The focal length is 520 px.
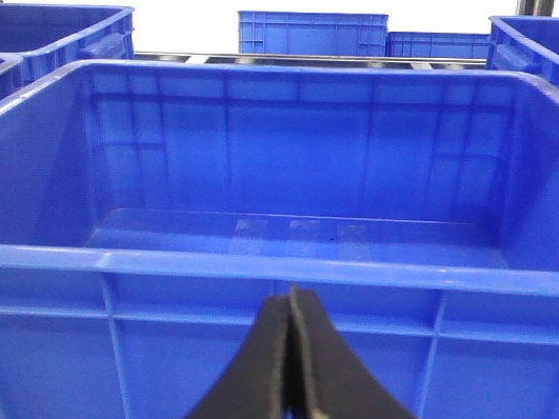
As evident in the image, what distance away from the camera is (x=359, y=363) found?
3.35 inches

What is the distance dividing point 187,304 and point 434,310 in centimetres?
10.3

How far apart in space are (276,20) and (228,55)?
0.380 meters

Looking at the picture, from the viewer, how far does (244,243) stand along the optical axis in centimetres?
51.1

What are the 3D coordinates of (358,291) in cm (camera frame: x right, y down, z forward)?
(3.2, 3.3, 21.1)

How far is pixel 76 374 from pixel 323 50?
4.534 feet

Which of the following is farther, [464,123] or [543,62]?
[543,62]

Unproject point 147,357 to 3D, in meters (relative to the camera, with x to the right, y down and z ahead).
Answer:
(-0.059, 0.067, 0.238)

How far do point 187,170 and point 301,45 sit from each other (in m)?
1.072

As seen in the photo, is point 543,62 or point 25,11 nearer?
point 543,62

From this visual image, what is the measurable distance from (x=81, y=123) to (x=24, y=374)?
29.5cm

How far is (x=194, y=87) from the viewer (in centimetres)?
49.0

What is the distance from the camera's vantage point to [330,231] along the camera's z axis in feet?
1.735

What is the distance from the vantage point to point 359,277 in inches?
8.08

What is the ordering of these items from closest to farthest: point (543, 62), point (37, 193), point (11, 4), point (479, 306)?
point (479, 306)
point (37, 193)
point (543, 62)
point (11, 4)

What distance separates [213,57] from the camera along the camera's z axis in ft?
3.807

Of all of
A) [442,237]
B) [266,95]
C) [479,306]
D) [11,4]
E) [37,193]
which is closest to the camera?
[479,306]

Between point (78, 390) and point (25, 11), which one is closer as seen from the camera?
point (78, 390)

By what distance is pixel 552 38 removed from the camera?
76.1 centimetres

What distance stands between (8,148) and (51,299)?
19.4cm

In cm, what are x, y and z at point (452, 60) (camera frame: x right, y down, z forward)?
(38.6, -33.3, 115.4)

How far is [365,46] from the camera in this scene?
148.6 cm

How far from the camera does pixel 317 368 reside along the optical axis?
83 millimetres
